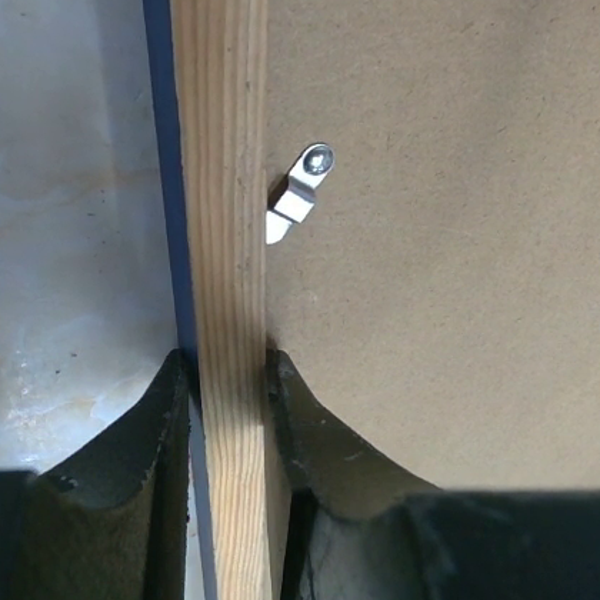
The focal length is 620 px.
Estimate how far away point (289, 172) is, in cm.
12.6
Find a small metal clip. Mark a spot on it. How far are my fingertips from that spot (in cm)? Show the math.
Where the fingertips would meet: at (231, 367), depth ≈ 14.9 cm
Small metal clip: at (290, 205), depth ≈ 13.0 cm
Ahead = object depth − fingertip depth = 13.0 − 14.9 = -1.9 cm
Right of the fingertips ≈ 1.2 cm
Down from the fingertips ≈ -3.7 cm
Straight-line distance = √(ahead² + right² + down²) = √((-1.9)² + 1.2² + (-3.7)²) = 4.3 cm
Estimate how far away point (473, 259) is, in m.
0.159
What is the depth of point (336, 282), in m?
0.149
